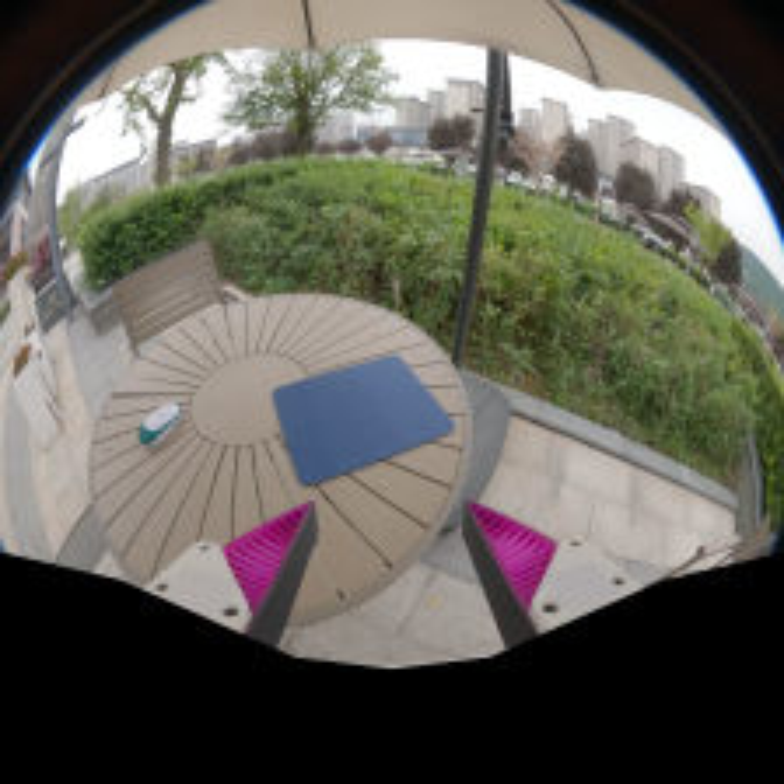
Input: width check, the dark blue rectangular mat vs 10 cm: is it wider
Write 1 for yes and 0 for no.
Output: 1
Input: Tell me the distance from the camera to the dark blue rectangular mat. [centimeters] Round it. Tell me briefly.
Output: Depth: 48 cm.
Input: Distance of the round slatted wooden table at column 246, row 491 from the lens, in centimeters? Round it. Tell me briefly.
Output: About 38 cm.
